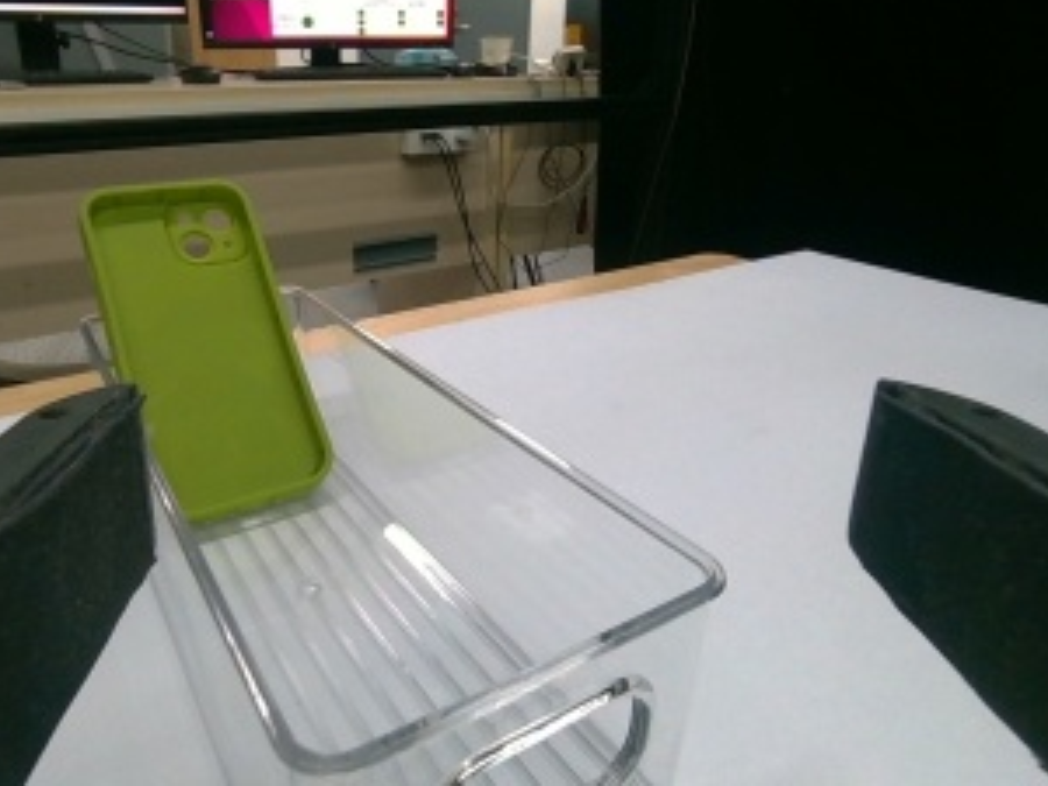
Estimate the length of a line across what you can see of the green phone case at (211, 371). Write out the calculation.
Actual size: about 15.3 cm
Edges: (149, 185), (257, 507)
Size in the image = sqrt((257 - 149)^2 + (507 - 185)^2) = 340 px
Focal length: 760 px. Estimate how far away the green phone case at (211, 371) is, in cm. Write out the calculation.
Distance from the camera = focal length * actual size / size in the image = 760 * 15.3 / 340 = 34.2 cm
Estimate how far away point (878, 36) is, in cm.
131.6
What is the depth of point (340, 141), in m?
1.568
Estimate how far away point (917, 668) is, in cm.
23.4
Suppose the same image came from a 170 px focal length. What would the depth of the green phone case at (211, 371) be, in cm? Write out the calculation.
Distance from the camera = focal length * actual size / size in the image = 170 * 15.3 / 340 = 7.7 cm
